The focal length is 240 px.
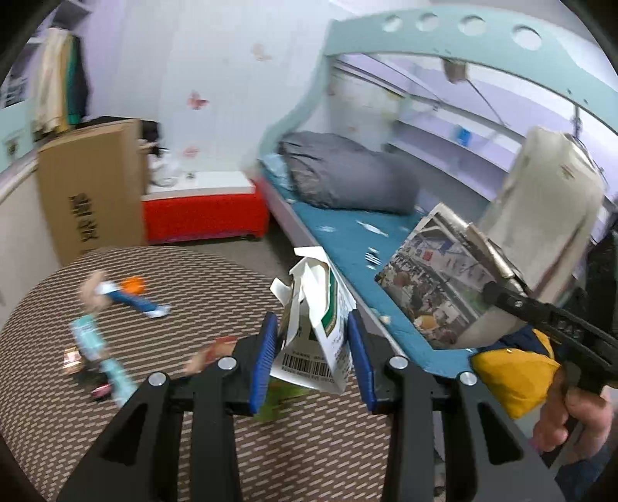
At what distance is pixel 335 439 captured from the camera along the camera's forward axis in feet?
0.60

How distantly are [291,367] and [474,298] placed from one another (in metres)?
0.17

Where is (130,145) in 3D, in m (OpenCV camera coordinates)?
(-0.729, -0.452, 0.672)

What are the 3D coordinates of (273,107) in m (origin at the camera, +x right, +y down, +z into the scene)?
(-0.256, -1.013, 1.363)

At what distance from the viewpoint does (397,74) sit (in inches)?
57.10

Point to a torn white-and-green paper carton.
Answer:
(315, 328)

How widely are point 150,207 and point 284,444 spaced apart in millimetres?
1308

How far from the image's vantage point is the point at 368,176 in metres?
1.28

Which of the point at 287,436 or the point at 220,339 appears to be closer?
the point at 287,436

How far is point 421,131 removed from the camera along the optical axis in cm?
161.5

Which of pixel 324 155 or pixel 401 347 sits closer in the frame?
pixel 401 347

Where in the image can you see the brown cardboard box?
(89, 185)

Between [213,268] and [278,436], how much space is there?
0.25 meters

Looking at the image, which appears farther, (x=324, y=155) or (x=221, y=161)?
(x=221, y=161)

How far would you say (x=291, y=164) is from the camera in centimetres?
132.2

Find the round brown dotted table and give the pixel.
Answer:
(46, 309)

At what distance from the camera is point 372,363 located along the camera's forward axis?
78 millimetres

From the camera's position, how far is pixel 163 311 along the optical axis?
24.5 centimetres

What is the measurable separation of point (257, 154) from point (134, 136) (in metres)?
0.95

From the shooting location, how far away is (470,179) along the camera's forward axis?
4.394 ft
